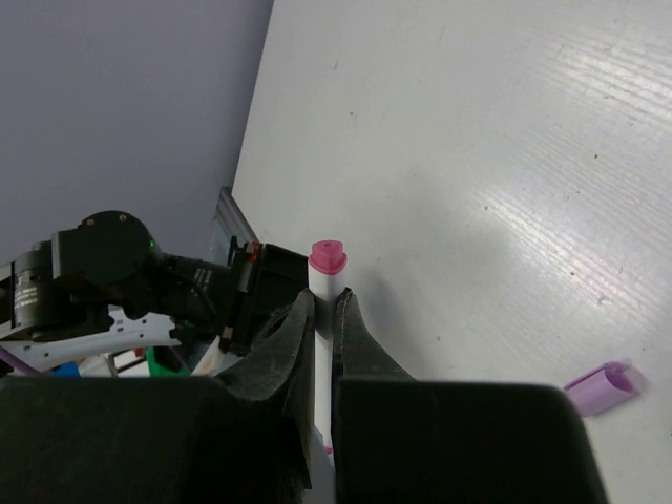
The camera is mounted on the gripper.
(1) For this image, determine the depth of point <604, 201>.
Solution: 26cm
(2) Measure point <365, 224> to point <422, 150>, straight line.
Solution: 11cm
(3) Quick one: depth of point <354, 78>?
Solution: 47cm
(4) Does point <201, 177> or point <542, 228> sit farther from the camera?
Solution: point <201, 177>
(5) Depth to point <422, 150>, please.
Solution: 38cm
(6) If I'm looking through this camera, how far away is point <636, 292>?
Solution: 25cm
(7) Can you tell how far point <365, 224> is from the camera?
Solution: 46cm
